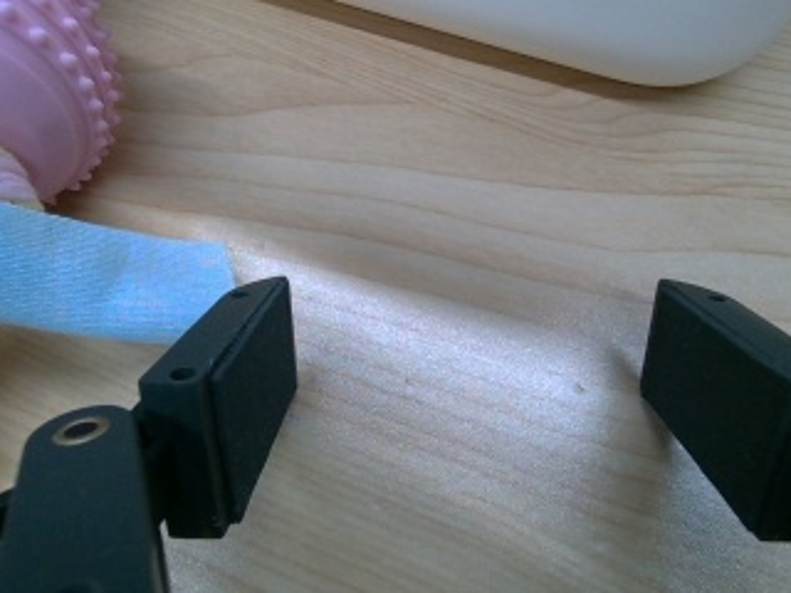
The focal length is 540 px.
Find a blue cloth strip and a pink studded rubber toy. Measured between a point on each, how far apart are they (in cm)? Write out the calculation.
Blue cloth strip: at (25, 268), depth ≈ 8.8 cm
Pink studded rubber toy: at (6, 60), depth ≈ 9.0 cm
Gap in the image plane ≈ 3.6 cm
Depth gap = 9.0 - 8.8 = 0.2 cm
Straight-line distance = √(gap in the image plane² + depth gap²) = √(3.6² + 0.2²) = 3.6 cm
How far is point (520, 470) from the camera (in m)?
0.095
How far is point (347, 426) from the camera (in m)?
0.100
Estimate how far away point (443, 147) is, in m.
0.133
